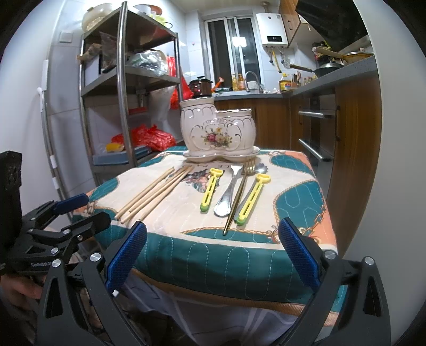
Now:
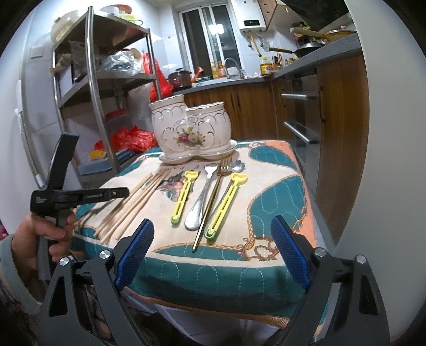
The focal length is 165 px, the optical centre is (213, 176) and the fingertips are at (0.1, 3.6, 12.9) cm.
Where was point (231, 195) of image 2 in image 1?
[258, 190]
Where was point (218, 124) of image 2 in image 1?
[245, 128]
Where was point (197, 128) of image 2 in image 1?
[225, 129]
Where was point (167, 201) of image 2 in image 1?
[193, 191]
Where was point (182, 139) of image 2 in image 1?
[209, 138]
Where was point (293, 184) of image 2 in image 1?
[312, 186]
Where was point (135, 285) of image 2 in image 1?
[152, 270]
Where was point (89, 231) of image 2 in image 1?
[107, 212]
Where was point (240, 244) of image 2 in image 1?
[269, 230]
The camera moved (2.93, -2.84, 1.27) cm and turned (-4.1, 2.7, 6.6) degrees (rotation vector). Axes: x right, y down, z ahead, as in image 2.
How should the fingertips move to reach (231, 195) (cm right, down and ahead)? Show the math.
Same point in image 1: (258, 190)
Lens distortion: small
Corrected for the turn = (258, 190) rotated by (4.1, -2.7, -6.6) degrees = (250, 173)
Parallax in y = 173 - 195 = -22 px
Pixels from centre = 173 - 176 = -3 px
Depth = (focal length · move down - pixels from centre · move ahead) / parallax = (165 · (-2.84) - (-3) · 1.27) / (-22) = (-468.6 - (-3.81)) / (-22) = -464.79 / (-22) = 21.1 cm
Right of the camera = (x - centre x) · depth / focal length = (231 - 213) · 21.1 / 165 = 2.3 cm
Down from the camera = (y - centre y) · depth / focal length = (195 - 176) · 21.1 / 165 = 2.4 cm
Offset = (right, down, depth) - fingertips = (2.3, 2.4, 21.1) - (0.1, 3.6, 12.9) = (2.2, -1.2, 8.2) cm
If I closed now, would that point be between the fingertips? no
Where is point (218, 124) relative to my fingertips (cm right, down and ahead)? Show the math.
Same point in image 1: (245, 128)
Lens distortion: too large to triangulate
Depth ≈ 31.0 cm
Right of the camera ≈ 1.0 cm
Down from the camera ≈ -10.0 cm
Offset = (right, down, depth) - fingertips = (1.0, -10.0, 31.0) - (0.1, 3.6, 12.9) = (0.9, -13.6, 18.1) cm
If I closed now, would that point be between the fingertips? no
